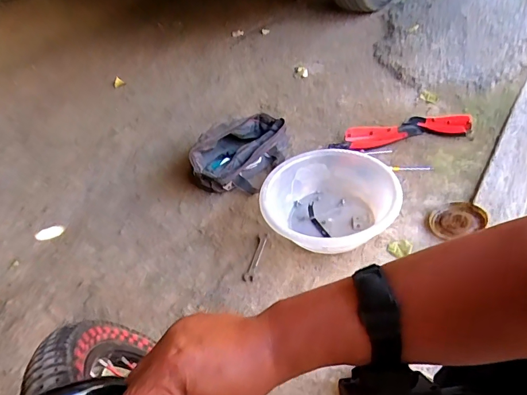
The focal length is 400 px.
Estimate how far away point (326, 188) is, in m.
1.00
